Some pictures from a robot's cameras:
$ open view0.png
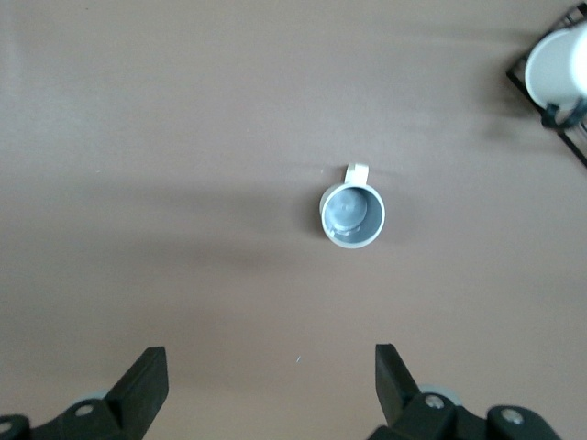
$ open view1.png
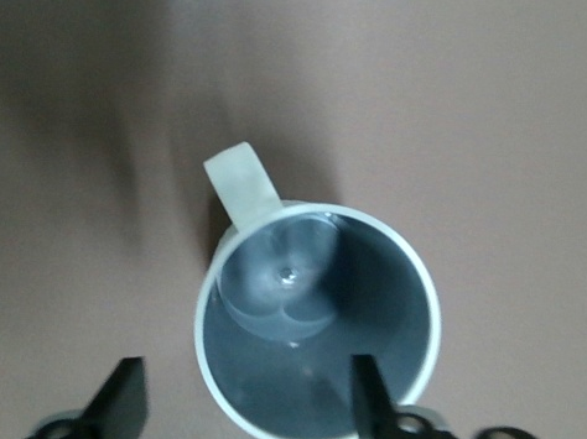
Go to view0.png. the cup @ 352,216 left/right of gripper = right
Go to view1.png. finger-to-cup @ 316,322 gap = 7.7 centimetres
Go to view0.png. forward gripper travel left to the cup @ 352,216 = 38.5 centimetres
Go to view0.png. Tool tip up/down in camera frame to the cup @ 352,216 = up
